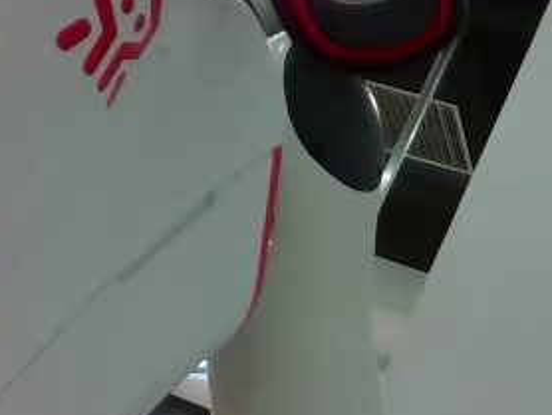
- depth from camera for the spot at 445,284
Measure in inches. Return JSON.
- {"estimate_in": 34.0}
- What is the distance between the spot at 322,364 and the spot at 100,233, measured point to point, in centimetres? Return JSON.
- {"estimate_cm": 15.6}
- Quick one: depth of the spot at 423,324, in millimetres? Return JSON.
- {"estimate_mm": 856}
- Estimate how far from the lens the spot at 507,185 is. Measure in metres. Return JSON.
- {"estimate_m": 0.884}
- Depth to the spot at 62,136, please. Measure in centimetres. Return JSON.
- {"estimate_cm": 27.2}
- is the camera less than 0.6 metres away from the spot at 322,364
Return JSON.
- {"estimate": true}
